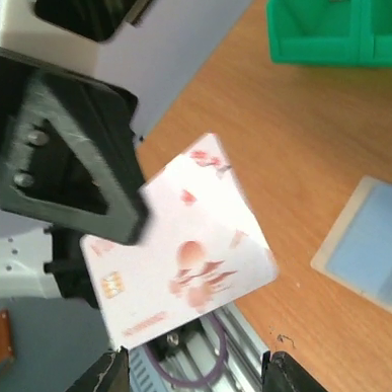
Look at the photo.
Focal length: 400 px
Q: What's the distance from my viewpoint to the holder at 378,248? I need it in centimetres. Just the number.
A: 35.4
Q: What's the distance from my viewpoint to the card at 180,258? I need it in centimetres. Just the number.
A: 14.2
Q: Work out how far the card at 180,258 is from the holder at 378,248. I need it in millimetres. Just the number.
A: 272
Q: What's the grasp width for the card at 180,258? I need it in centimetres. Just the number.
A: 5.3
